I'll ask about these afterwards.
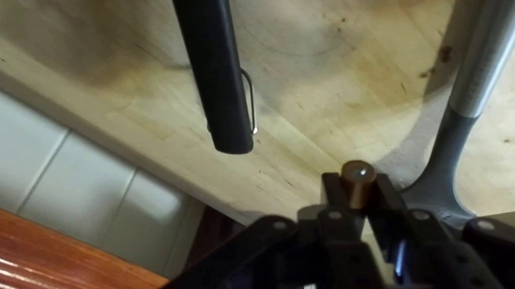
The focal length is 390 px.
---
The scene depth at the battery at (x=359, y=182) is 14.9cm.
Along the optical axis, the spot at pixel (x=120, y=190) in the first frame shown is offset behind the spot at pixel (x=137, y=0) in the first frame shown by 20.7cm.
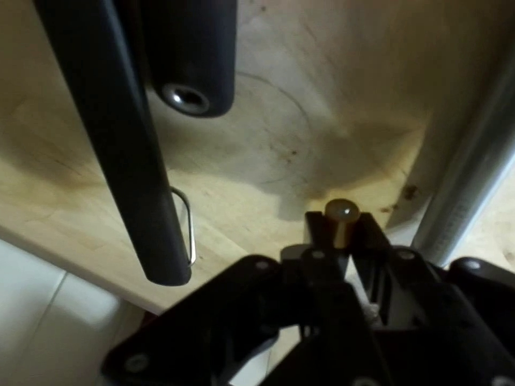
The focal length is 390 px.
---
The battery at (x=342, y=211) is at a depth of 15.8cm.
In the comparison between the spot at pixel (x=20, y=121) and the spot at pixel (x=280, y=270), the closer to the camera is the spot at pixel (x=280, y=270).
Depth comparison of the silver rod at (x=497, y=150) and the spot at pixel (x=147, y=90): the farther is the spot at pixel (x=147, y=90).
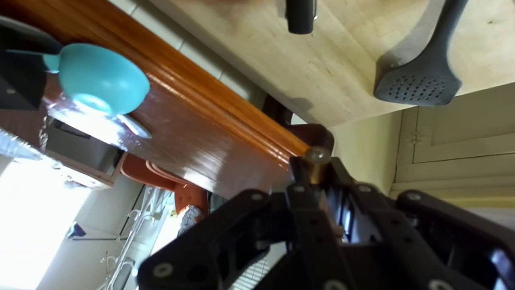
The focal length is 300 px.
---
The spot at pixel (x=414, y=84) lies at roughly 36.0cm from the camera.
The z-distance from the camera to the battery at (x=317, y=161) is 15.4cm.
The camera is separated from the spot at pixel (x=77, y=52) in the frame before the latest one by 12.9cm.
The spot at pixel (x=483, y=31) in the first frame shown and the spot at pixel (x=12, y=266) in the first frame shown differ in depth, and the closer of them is the spot at pixel (x=483, y=31) in the first frame shown.
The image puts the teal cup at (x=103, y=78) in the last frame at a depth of 23.5cm.
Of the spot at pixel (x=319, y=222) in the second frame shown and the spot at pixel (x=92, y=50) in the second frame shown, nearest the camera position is the spot at pixel (x=92, y=50) in the second frame shown.
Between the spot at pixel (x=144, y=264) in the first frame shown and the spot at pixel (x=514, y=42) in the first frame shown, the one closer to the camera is the spot at pixel (x=514, y=42) in the first frame shown.
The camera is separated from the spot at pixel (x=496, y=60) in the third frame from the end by 17.6cm.
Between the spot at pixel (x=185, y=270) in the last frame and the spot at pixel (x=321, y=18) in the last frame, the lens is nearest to the spot at pixel (x=185, y=270) in the last frame.
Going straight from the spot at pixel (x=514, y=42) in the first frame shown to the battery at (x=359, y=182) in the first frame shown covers 9.9cm.
